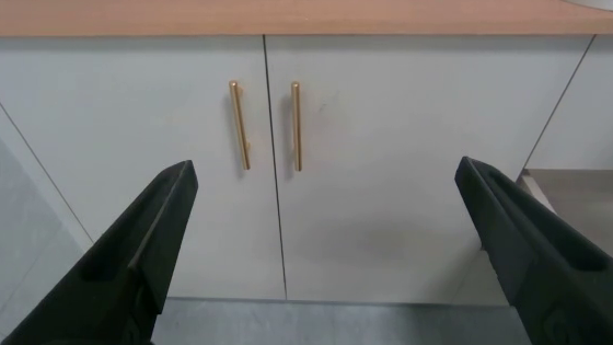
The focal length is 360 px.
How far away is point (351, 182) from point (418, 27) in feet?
0.88

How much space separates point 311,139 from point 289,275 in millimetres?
396

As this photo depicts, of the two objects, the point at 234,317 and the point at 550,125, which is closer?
the point at 550,125

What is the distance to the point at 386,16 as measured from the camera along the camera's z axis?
41.9 cm

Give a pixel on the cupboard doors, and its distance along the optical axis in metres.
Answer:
[392,182], 0.606 metres

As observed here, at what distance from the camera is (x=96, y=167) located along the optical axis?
58.5cm

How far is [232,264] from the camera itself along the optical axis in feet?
2.58

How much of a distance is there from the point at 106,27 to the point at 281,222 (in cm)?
41.7

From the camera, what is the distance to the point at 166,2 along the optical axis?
47.5cm

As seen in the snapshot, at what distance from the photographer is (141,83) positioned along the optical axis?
48.0 centimetres

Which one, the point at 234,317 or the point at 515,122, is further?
the point at 234,317

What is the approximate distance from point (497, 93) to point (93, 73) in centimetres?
54.1

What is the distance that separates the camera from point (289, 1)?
1.531 ft

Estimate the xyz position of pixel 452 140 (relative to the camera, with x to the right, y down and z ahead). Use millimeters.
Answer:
(220, -48, 546)

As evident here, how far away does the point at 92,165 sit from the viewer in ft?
1.91

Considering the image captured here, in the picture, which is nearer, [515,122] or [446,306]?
[515,122]

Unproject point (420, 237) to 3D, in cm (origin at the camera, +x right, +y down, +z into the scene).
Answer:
(22.6, 12.9, 71.0)

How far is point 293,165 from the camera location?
1.905ft
